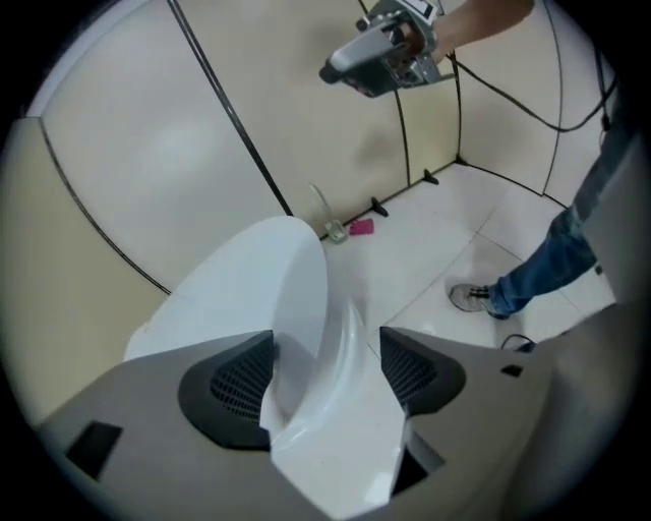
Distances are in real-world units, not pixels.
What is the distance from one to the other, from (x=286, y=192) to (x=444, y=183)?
1.17 m

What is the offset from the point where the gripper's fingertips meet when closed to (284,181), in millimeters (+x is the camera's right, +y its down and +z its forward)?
(-217, -429, 591)

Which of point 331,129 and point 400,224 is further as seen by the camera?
point 400,224

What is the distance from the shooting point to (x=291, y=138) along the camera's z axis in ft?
1.96

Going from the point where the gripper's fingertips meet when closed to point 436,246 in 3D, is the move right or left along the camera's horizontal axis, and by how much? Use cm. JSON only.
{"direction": "right", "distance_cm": 55.4}

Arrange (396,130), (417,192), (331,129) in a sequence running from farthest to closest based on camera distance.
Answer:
(417,192) → (396,130) → (331,129)

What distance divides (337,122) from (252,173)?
19.27 inches

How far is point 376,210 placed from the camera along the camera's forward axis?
992mm

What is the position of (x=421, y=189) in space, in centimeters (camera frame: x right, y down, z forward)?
(72.0, -51.1, 99.6)

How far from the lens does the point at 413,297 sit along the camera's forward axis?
584 millimetres

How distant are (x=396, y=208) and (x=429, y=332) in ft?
2.61

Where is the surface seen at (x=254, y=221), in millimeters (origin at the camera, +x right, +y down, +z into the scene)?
(-371, -186, 739)

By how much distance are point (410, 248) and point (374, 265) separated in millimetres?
208

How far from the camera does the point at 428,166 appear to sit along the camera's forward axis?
3.275 feet

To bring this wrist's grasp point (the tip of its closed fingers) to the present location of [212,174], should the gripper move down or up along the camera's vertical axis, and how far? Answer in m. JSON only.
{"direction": "up", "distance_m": 0.418}

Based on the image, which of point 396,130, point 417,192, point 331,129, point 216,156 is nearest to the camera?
point 216,156

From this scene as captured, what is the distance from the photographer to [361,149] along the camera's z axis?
0.75 metres

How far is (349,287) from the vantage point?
0.73 meters

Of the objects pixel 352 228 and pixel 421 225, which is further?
pixel 352 228

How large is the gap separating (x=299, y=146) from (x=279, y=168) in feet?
0.48

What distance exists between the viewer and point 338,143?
0.69 m

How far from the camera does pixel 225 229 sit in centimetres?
68.7

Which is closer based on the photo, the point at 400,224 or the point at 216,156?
the point at 216,156

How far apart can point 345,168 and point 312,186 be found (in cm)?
22.0

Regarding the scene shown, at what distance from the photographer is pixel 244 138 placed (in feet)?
1.70

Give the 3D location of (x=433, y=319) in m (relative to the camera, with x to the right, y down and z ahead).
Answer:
(0.413, 0.239, 0.496)

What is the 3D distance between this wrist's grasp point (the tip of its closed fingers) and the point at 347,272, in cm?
69.3
